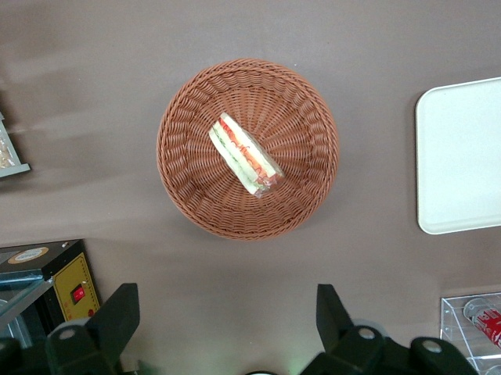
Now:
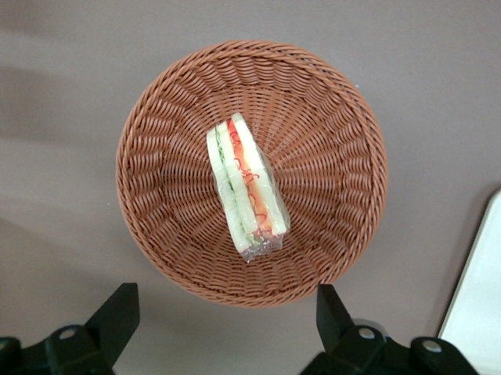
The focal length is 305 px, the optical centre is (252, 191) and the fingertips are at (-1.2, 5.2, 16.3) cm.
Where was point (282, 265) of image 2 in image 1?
[289, 202]
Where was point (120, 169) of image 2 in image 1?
[163, 175]
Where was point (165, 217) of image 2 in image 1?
[201, 198]
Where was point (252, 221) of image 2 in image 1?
[254, 174]
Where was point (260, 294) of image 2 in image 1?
[280, 225]
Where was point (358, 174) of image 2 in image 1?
[315, 123]
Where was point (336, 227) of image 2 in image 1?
[315, 164]
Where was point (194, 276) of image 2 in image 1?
[234, 229]
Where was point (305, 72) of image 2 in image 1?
[255, 71]
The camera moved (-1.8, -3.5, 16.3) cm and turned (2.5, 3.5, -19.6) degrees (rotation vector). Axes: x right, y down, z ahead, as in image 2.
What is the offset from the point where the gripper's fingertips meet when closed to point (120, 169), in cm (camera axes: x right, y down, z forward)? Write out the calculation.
Same point in image 1: (163, 175)
Lens distortion: small
Without the rotation = (163, 175) rotated by (-2.5, -3.5, 19.6) degrees = (152, 155)
Disparity in x = 152 - 120 = 32 px
Pixels from centre = 152 - 252 = -100 px
Depth = (focal length * move right - pixels from centre * move ahead) / disparity = (305 * (-1.8) - (-100) * 16.3) / 32 = (-549 - (-1630)) / 32 = 1081 / 32 = 33.8 cm
Right of the camera = (x - centre x) * depth / focal length = (120 - 252) * 33.8 / 305 = -14.6 cm
Down from the camera = (y - centre y) * depth / focal length = (169 - 191) * 33.8 / 305 = -2.4 cm
Offset = (right, down, depth) - fingertips = (-14.6, -2.4, 33.8) - (-1.2, 5.2, 16.3) = (-13.4, -7.6, 17.5) cm
Would closing now pinch that exact spot? no
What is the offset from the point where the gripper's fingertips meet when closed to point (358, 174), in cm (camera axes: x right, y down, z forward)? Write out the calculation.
Same point in image 1: (315, 123)
Lens distortion: small
Without the rotation = (315, 123) rotated by (-2.5, -3.5, 19.6) degrees = (312, 159)
Disparity in x = 312 - 358 = -46 px
Pixels from centre = 312 - 252 = 60 px
Depth = (focal length * move right - pixels from centre * move ahead) / disparity = (305 * (-1.8) - 60 * 16.3) / (-46) = (-549 - 978) / (-46) = -1527 / (-46) = 33.2 cm
Right of the camera = (x - centre x) * depth / focal length = (358 - 252) * 33.2 / 305 = 11.5 cm
Down from the camera = (y - centre y) * depth / focal length = (174 - 191) * 33.2 / 305 = -1.9 cm
Offset = (right, down, depth) - fingertips = (11.5, -1.9, 33.2) - (-1.2, 5.2, 16.3) = (12.7, -7.1, 16.9) cm
Would closing now pinch that exact spot? no
